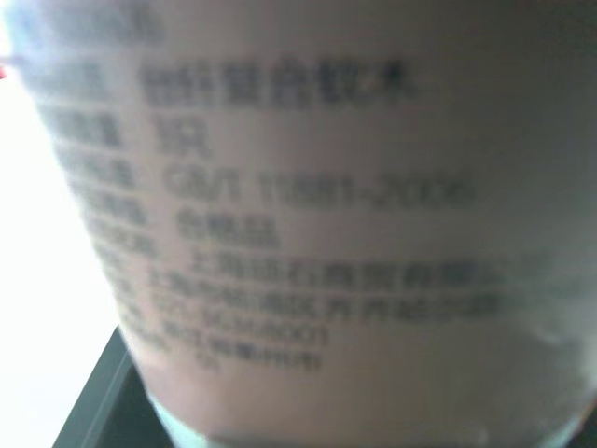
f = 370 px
**Question:** 7 centimeters: is the point at (461, 176) farther than that from the camera? (yes/no)
**Answer:** No

**Question:** If you measured straight from the point at (175, 315) to the point at (435, 393) with a ruler, what would you get (centimetres)? Tell me briefly.
**Answer:** About 4 centimeters.

**Question:** Estimate the real-world distance between the point at (461, 176) and the point at (571, 396). Give it in centimetres. Tell me briefly.
**Answer:** My estimate is 5 centimeters.

**Question:** Would the point at (244, 50) be more than 9 centimeters from the camera in this shot? (yes/no)
**Answer:** No

**Question:** Please report the distance between the lens and the point at (435, 393). Give it in centimetres. Tell me briefly.
**Answer:** Somewhere near 6 centimeters.

**Question:** Which of the point at (231, 152) and the point at (131, 315) is at the greater distance from the camera? Tell me briefly.
**Answer:** The point at (131, 315) is the farther one.

**Question:** What's the distance from my viewpoint to the point at (175, 315) (centimetres)? Tell me briefly.
**Answer:** Depth: 6 centimeters.

**Question:** how far is the point at (131, 315) from the point at (244, 50) in real life
Give it in centimetres. Tell me briefly.
**Answer:** Just about 5 centimeters.

